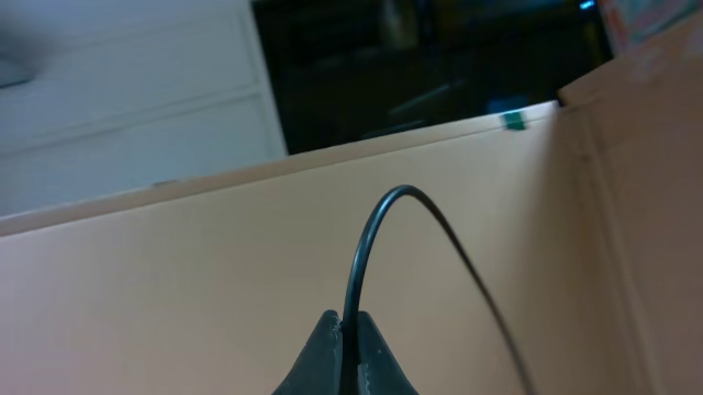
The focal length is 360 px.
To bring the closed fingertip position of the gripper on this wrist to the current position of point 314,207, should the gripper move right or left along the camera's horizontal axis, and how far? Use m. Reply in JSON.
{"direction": "left", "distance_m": 0.063}

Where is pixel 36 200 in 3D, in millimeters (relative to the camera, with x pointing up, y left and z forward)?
(-27, 2217, 2511)

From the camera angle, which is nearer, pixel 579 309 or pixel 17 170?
pixel 579 309

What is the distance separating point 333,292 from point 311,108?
2.147m

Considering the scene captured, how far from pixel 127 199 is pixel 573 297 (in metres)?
0.890

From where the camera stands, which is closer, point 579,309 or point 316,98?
point 579,309

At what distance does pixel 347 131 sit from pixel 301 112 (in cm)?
36.5

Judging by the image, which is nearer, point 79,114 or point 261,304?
point 261,304

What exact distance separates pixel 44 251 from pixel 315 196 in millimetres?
484

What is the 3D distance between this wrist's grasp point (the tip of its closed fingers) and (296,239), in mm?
581

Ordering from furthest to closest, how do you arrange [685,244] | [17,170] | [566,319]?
[17,170] > [566,319] > [685,244]

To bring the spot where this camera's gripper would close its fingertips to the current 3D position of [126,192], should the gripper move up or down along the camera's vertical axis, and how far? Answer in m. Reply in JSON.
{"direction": "up", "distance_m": 0.042}

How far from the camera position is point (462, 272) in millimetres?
689

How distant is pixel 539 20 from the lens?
8.933ft

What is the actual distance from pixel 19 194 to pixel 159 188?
270.8 cm

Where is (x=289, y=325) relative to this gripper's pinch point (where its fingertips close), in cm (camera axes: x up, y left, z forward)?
(-19.8, 10.6, 54.6)

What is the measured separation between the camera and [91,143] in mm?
2550

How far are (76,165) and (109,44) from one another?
915 millimetres

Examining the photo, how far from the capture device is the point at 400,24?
266.6 cm

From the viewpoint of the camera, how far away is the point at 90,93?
257.1cm

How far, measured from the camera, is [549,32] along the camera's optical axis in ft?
8.934

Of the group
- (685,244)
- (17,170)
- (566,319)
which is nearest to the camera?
(685,244)

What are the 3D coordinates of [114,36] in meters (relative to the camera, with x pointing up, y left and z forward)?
(1.173, 1.711, 2.585)

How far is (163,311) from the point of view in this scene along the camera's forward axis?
628mm

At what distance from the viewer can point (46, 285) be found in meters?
0.609

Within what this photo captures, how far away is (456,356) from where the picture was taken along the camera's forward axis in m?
0.665

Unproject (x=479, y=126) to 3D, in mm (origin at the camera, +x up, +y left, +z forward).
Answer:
(144, -270, 731)
